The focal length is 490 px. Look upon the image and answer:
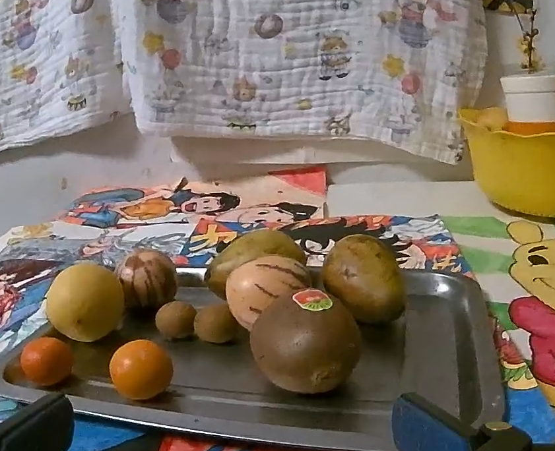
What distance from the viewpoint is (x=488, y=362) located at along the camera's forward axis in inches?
9.25

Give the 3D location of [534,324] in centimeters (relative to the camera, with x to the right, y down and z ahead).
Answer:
(17.4, 6.1, 29.6)

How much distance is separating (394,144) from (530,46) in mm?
226

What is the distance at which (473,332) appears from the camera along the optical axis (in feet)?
0.882

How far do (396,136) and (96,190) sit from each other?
446 millimetres

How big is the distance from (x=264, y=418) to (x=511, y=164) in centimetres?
37.4

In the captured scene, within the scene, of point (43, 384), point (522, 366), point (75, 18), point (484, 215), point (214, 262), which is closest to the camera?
point (522, 366)

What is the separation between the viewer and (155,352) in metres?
0.259

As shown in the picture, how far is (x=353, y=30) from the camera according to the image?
585mm

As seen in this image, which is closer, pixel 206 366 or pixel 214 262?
pixel 206 366

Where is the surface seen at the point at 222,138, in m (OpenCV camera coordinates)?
(-0.072, -0.118, 0.658)

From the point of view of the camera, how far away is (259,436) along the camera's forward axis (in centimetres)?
20.9

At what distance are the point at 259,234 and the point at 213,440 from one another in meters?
0.167

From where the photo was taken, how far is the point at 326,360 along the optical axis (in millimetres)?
236

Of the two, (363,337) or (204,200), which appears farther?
(204,200)

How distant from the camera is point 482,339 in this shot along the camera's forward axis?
0.258m

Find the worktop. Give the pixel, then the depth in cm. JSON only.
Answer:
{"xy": [398, 196], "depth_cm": 60.5}

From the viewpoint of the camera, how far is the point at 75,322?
1.015ft
